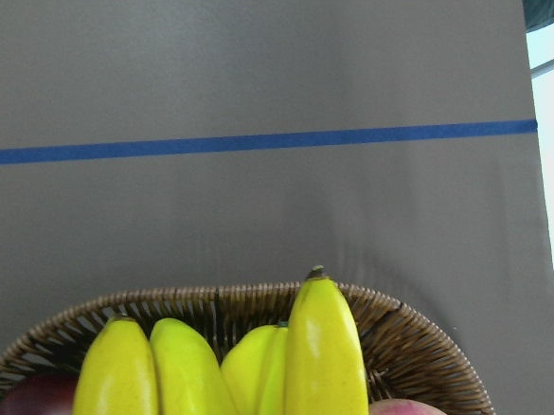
The spot at (x=450, y=398) vs the spot at (x=407, y=12): is the first one nearer the camera? Answer yes or no. Answer: Yes.
Work out which of the spot at (x=322, y=369) and the spot at (x=215, y=9) is closer to the camera. Tell me briefly. Answer: Going with the spot at (x=322, y=369).
What's the range from the camera to the spot at (x=111, y=20)? Roughly is fine. Tell me briefly. Answer: 301 millimetres or so.
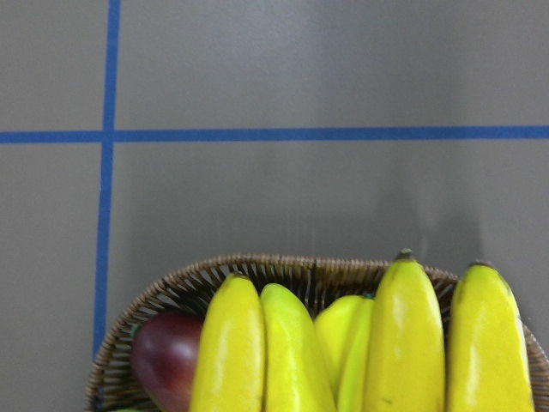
The spot at (x=39, y=394) vs the spot at (x=436, y=334): is the first one nearer the camera? Answer yes or no. Answer: No.
What's the range from the camera to the spot at (x=382, y=207)? Roughly is fine. Tell me briefly. Answer: 303 millimetres or so.
